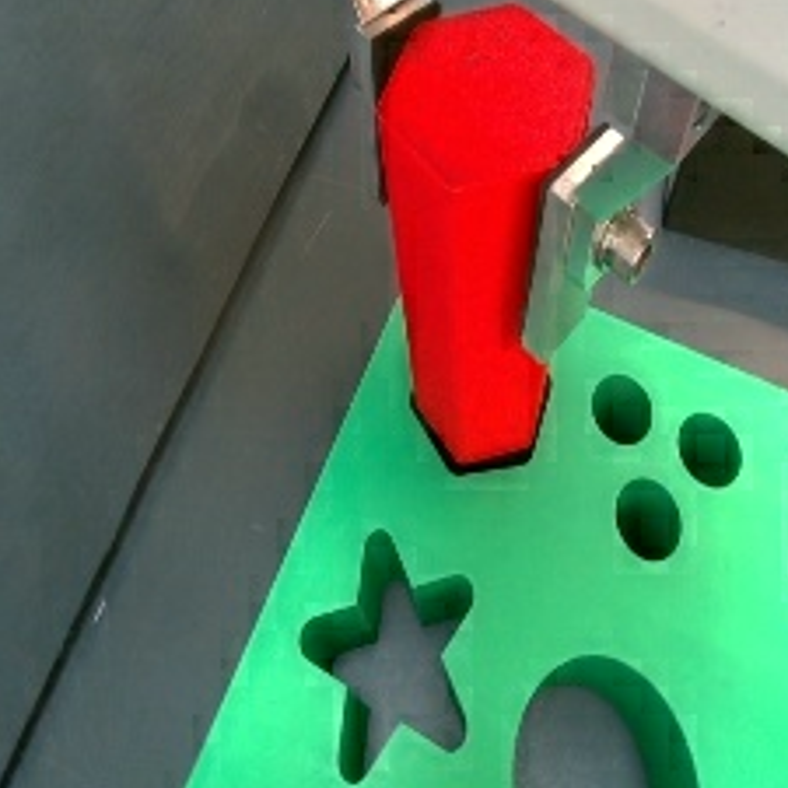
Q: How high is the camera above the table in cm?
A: 23.2
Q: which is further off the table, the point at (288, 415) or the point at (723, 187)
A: point at (723, 187)
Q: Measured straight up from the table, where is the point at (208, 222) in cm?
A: 2.5
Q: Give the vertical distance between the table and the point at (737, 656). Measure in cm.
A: 5.0
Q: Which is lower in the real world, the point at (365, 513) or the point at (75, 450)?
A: point at (75, 450)
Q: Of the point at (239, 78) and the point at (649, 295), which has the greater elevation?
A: point at (239, 78)
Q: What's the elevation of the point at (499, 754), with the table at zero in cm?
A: 5.0
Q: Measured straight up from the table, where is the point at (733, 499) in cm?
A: 5.0
